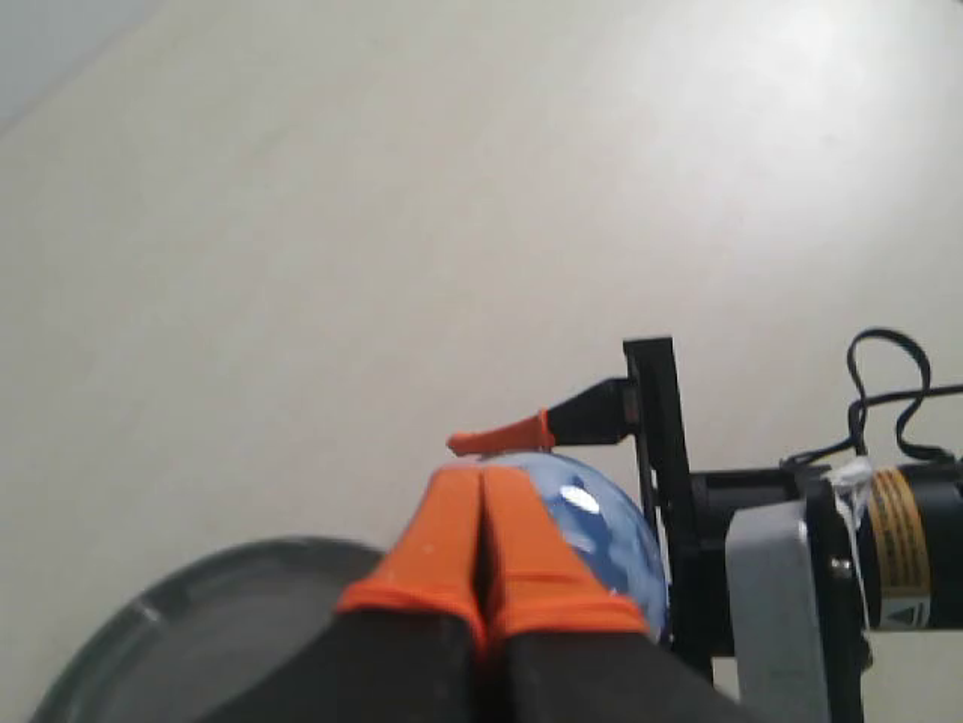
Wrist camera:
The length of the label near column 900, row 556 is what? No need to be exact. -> The actual length of the label near column 900, row 556 is close to 2 inches.
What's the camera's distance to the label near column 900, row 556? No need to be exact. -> The z-distance from the camera to the label near column 900, row 556 is 10 inches.
